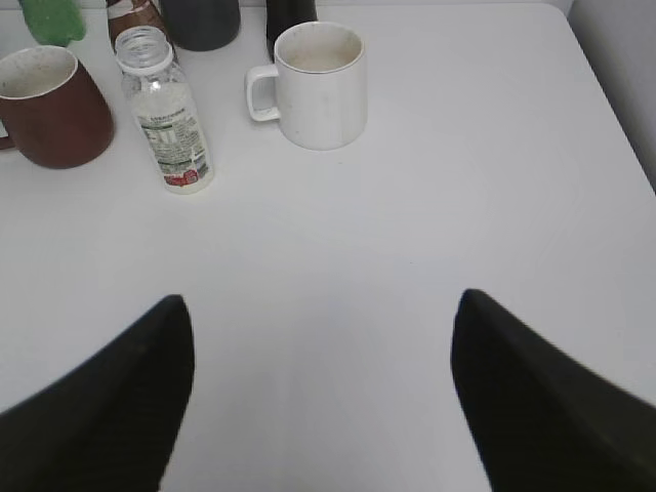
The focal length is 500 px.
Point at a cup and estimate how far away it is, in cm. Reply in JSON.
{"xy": [329, 113], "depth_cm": 45.0}
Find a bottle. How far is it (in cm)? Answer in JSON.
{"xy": [156, 87], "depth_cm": 37.0}
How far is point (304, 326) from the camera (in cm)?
37.2
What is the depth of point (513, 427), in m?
0.089
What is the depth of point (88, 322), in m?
0.378
